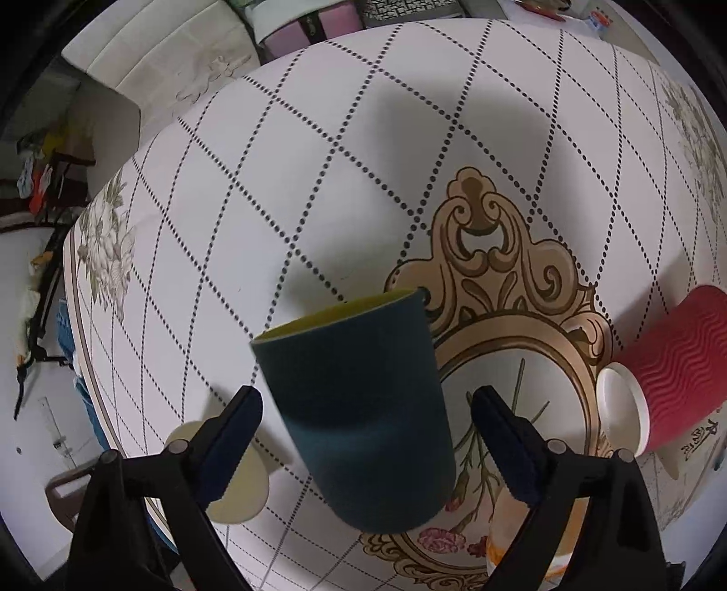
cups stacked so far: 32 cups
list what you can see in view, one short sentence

There are several cups on a patterned tabletop, two black gripper fingers, and some blurry items around the edges.

what depth is point (385, 129) at
Use cm. Number only.

12.8

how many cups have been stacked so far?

32 cups have been stacked so far.

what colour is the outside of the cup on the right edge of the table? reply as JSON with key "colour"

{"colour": "red"}

distance camera the table at (318, 137)
Use cm. Number only.

13.4

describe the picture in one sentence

A black two-fingered gripper is positioned over a dark teal cup on a white table covering with dotted diamond lines and a brown ornate design, with other cups nearby.

